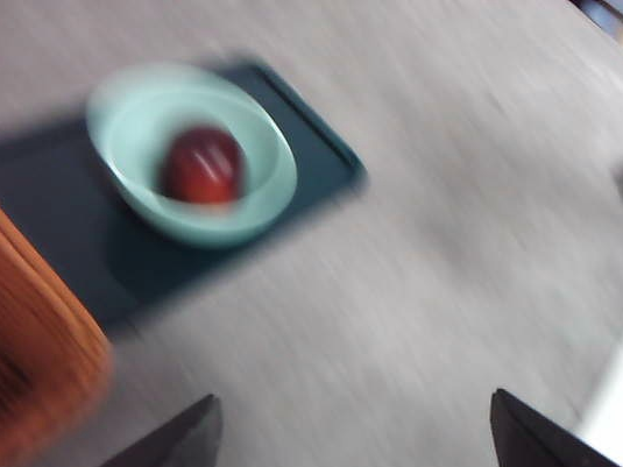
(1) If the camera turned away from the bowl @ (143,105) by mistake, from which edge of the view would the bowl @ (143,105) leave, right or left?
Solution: left
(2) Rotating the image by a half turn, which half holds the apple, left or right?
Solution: right
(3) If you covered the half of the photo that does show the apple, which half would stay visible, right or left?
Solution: right
